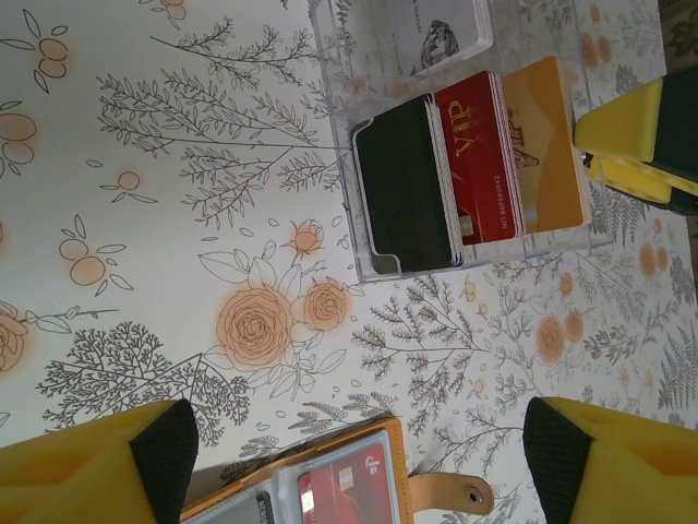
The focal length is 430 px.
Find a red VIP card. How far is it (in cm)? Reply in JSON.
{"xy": [477, 158], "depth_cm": 21.7}
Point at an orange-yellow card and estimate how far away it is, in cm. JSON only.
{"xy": [548, 135], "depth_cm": 21.2}
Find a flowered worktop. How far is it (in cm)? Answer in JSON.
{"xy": [165, 218], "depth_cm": 19.3}
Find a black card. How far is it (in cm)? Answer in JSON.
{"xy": [402, 186], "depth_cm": 23.0}
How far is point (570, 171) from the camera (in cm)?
20.8
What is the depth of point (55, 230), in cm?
16.9
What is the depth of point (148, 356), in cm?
18.5
